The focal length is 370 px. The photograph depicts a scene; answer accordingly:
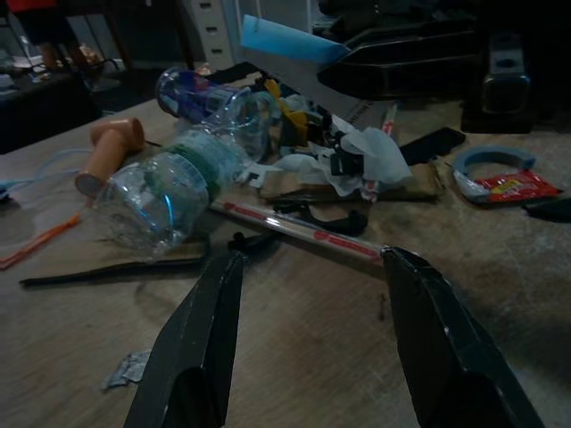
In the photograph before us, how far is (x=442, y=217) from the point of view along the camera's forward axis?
26.9 centimetres

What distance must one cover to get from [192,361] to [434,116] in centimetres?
40.2

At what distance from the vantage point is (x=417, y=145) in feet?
1.171

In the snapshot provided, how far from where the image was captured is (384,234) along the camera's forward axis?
26.8 centimetres

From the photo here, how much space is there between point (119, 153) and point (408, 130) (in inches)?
12.58

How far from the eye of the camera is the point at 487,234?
0.249 m

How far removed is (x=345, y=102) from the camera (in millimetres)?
203

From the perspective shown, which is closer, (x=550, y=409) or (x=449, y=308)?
(x=449, y=308)

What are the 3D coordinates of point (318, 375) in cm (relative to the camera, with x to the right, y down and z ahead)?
(1.4, 8.6, 19.2)

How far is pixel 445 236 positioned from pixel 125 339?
0.222 metres

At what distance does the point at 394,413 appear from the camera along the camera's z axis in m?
0.169

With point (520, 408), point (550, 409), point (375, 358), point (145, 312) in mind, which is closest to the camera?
point (520, 408)

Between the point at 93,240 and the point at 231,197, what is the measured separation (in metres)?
0.125

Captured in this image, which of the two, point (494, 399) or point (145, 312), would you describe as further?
point (145, 312)

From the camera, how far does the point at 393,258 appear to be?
0.106m

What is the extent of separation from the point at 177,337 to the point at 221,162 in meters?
0.218

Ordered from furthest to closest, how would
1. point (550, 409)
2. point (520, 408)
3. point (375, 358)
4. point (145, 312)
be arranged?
point (145, 312), point (375, 358), point (550, 409), point (520, 408)

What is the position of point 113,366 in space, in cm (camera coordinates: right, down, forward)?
(-10.6, 9.2, 21.6)

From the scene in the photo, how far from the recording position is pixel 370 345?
0.201 meters

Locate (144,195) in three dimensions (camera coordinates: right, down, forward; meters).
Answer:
(-0.097, -0.010, 0.238)

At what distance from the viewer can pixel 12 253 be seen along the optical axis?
12.65 inches

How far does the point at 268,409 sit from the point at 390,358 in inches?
2.68

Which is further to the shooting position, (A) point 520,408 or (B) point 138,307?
(B) point 138,307
